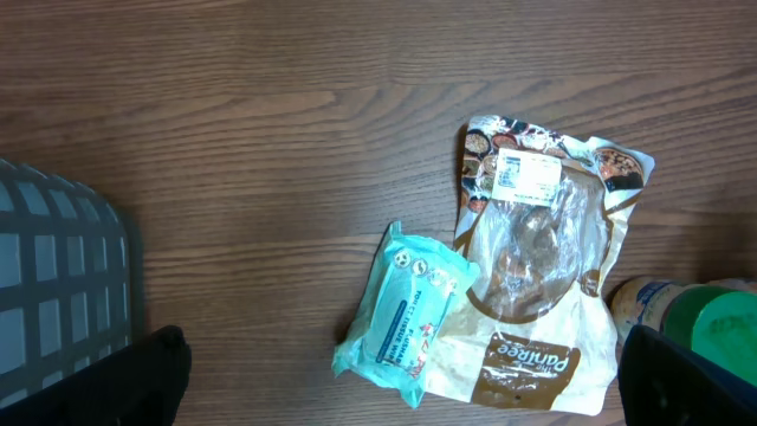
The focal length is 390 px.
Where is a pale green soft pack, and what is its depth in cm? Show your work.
Location: (421, 277)
Edge pixels: (374, 381), (437, 242)
Apparent span = √((437 - 374)² + (381 - 242)²) = 153 px
Physical span ≈ 11.6 cm
Distance = focal length · physical span / apparent span = 390 · 11.6 / 153 = 29.6 cm
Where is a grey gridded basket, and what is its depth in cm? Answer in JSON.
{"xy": [66, 290], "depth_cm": 20.5}
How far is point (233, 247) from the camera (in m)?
0.315
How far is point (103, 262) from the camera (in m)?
0.244
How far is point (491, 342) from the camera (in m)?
0.293
